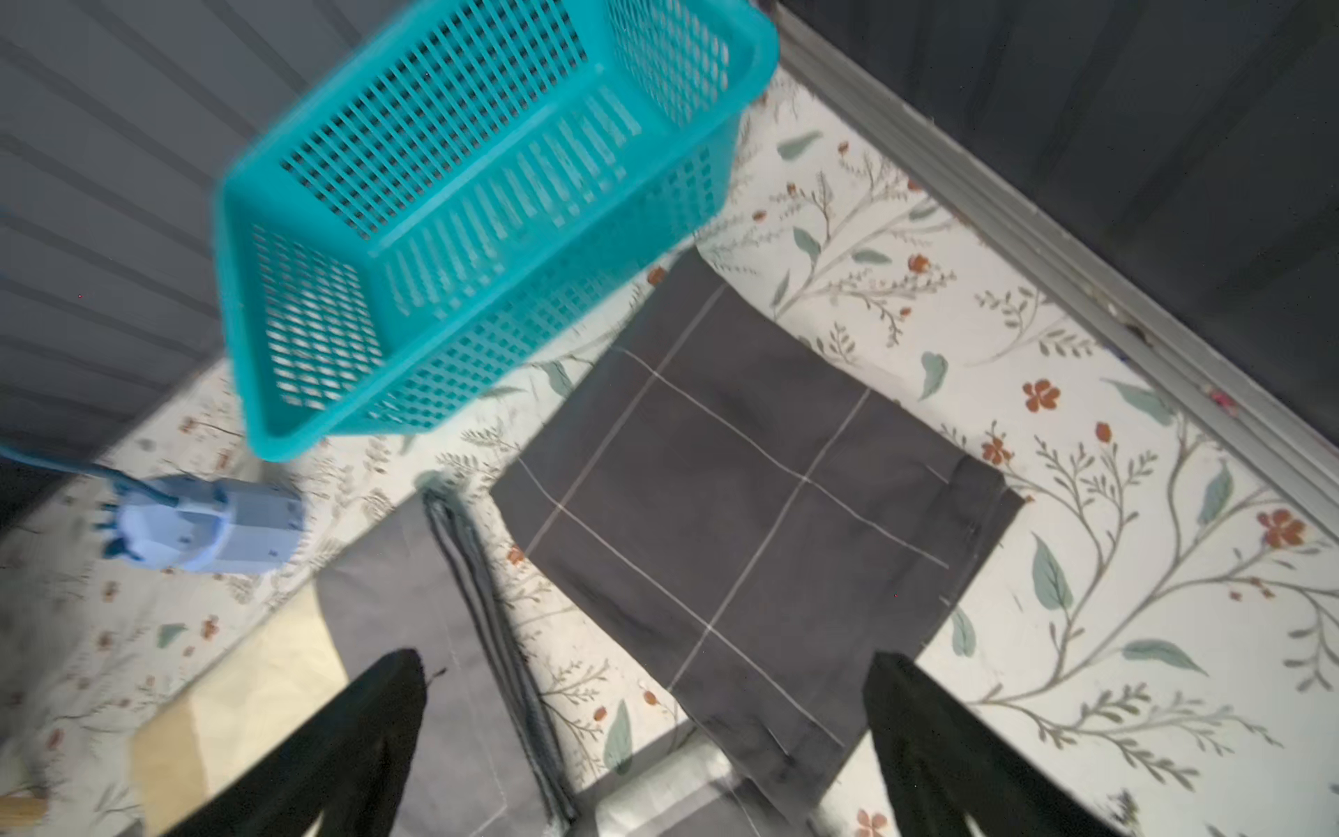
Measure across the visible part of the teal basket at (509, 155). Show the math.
Actual size ≈ 24.6 cm
Edges: (367, 45), (575, 319)
Size in pixels = √((575 - 367)² + (319 - 45)²) = 344 px
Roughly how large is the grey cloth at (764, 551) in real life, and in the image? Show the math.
Actual size ≈ 22.4 cm
Edges: (563, 405), (900, 651)
Size in pixels = √((900 - 563)² + (651 - 405)²) = 417 px
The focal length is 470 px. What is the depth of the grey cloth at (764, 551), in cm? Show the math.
Distance = focal length · actual size / size in pixels = 470 · 22.4 / 417 = 25.2 cm
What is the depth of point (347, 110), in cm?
35.9
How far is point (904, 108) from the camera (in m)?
0.359
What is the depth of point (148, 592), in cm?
41.2
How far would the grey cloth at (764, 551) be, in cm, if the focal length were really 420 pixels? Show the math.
Distance = focal length · actual size / size in pixels = 420 · 22.4 / 417 = 22.6 cm
